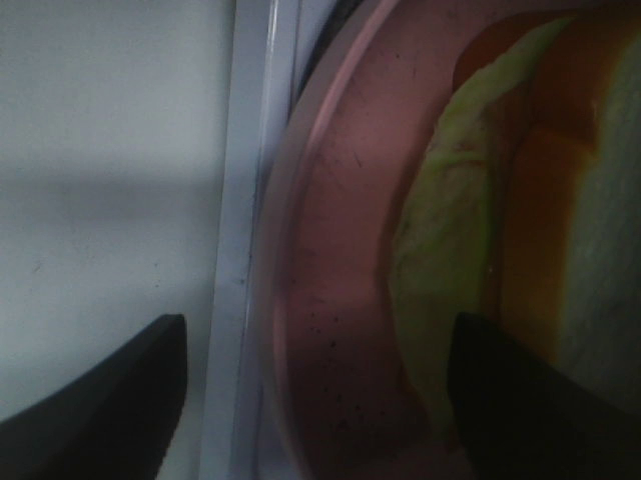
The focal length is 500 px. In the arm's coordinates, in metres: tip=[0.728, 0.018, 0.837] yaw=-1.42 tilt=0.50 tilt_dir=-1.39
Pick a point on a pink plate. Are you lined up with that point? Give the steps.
Pink plate: at (342, 250)
Where the gripper would land: (251, 280)
Gap right in the picture ~ 0.023 m
Gap up in the picture ~ 0.012 m
Picture right, in the arm's axes = (cos(yaw), sin(yaw)) = (cos(-1.42), sin(-1.42)) = (0.150, -0.989)
Picture up, in the arm's axes = (-sin(yaw), cos(yaw)) = (0.989, 0.150)
Move = gap right * picture right + gap up * picture up = 0.023 * (0.150, -0.989) + 0.012 * (0.989, 0.150) = (0.015, -0.021) m
Target = tip + move = (0.728, 0.018) + (0.015, -0.021) = (0.743, -0.003) m
Distance to move = sqrt(0.015**2 + (-0.021)**2) = 0.026 m
Lined up (within 0.02 m)? 0.026 >= 0.02, so no
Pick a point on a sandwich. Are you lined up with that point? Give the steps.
Sandwich: at (521, 199)
Where the gripper would land: (251, 280)
Gap right in the picture ~ 0.066 m
Gap up in the picture ~ 0.028 m
Picture right, in the arm's axes = (cos(yaw), sin(yaw)) = (cos(-1.42), sin(-1.42)) = (0.150, -0.989)
Picture up, in the arm's axes = (-sin(yaw), cos(yaw)) = (0.989, 0.150)
Move = gap right * picture right + gap up * picture up = 0.066 * (0.150, -0.989) + 0.028 * (0.989, 0.150) = (0.038, -0.061) m
Target = tip + move = (0.728, 0.018) + (0.038, -0.061) = (0.766, -0.043) m
Distance to move = sqrt(0.038**2 + (-0.061)**2) = 0.072 m
Lined up (within 0.02 m)? 0.072 >= 0.02, so no
